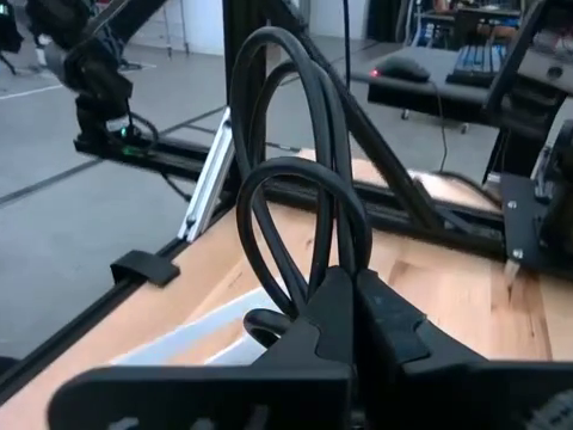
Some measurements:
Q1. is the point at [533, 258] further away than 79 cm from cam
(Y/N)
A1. N

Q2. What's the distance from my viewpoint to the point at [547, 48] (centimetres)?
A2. 16.1

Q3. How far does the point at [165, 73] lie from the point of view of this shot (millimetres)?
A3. 3723

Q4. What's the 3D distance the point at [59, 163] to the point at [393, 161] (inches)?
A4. 90.0

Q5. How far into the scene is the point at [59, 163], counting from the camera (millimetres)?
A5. 2214

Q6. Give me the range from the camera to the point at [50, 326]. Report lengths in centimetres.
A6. 125.0

